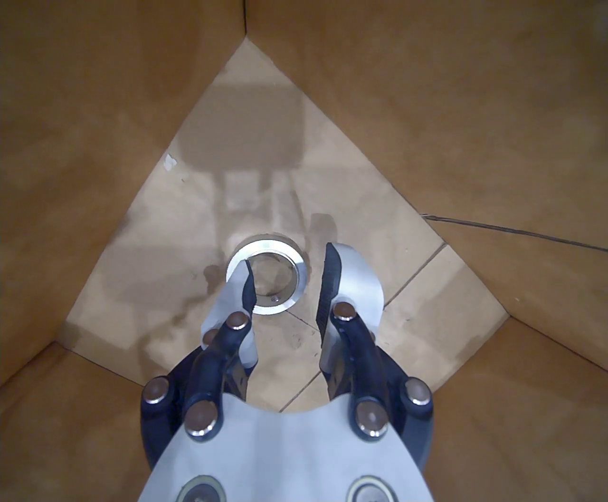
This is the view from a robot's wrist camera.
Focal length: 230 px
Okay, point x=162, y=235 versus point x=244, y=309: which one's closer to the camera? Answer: point x=244, y=309
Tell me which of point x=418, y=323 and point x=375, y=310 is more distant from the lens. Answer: point x=418, y=323
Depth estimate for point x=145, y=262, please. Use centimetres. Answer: 14.6
